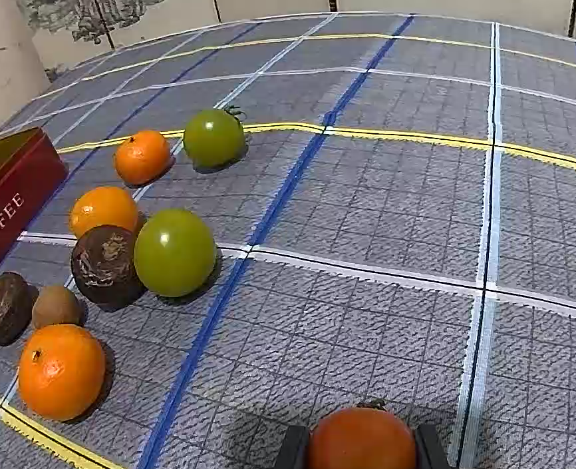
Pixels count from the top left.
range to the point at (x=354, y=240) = 18 centimeters
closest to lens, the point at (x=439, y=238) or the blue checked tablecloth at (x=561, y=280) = the blue checked tablecloth at (x=561, y=280)
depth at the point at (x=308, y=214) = 20 centimeters
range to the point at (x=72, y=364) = 14 centimeters
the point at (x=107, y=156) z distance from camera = 31 centimeters
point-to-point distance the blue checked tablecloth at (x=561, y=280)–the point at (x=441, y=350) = 6 centimeters
